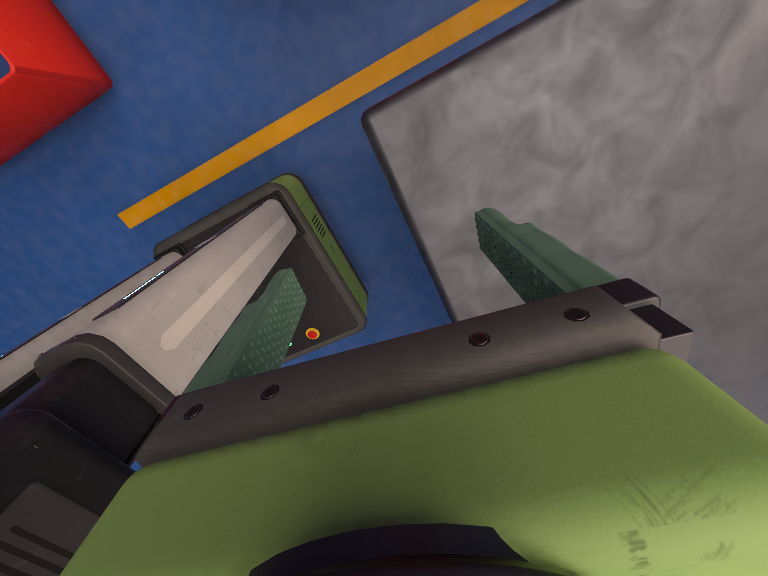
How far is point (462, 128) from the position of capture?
1.049 feet

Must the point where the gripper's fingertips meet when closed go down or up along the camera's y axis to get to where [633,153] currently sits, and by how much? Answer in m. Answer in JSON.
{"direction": "up", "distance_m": 0.129}

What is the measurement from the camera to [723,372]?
1.620 ft

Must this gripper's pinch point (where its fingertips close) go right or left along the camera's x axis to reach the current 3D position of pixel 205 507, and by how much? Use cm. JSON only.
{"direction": "left", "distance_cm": 3.1}

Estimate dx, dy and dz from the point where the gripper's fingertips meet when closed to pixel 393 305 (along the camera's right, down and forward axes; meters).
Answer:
(0.041, 0.095, 1.172)

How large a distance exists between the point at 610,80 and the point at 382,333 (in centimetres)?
122.0

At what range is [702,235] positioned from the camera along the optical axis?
382 millimetres

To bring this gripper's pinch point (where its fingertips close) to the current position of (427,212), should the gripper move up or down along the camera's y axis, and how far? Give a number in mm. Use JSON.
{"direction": "up", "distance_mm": 70}

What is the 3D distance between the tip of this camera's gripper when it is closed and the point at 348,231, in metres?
1.04

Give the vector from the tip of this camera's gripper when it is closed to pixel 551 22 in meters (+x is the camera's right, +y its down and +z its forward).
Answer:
(0.152, -0.224, 0.096)

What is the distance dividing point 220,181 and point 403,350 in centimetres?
124.2

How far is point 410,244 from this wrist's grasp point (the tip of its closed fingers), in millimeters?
1056

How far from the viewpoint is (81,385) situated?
0.920 ft

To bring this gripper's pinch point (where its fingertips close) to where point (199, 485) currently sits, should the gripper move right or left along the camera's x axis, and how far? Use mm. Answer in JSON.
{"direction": "left", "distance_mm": 34}

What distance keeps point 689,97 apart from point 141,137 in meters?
1.36

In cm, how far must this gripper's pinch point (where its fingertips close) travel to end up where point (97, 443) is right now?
31.2

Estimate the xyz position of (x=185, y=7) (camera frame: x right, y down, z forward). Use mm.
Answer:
(-562, -794, 873)

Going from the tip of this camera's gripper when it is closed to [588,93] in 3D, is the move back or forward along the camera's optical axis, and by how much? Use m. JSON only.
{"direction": "forward", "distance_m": 0.123}

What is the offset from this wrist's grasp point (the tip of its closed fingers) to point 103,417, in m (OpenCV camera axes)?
(-0.261, 0.138, 0.101)

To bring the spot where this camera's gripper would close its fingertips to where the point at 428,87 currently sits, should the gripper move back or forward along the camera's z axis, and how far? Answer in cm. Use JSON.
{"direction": "forward", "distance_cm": 11.7}
